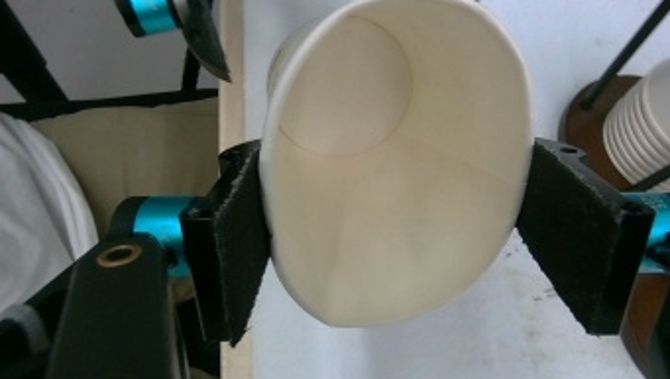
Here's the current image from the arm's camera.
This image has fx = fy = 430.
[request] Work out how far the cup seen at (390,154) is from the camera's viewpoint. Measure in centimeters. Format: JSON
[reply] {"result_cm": 13.4}
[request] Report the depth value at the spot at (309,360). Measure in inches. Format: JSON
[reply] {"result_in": 8.4}
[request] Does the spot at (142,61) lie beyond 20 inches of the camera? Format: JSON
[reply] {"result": true}
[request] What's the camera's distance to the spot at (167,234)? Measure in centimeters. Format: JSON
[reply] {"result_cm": 7.7}
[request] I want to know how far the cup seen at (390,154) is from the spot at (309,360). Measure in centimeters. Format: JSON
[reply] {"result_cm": 12.9}
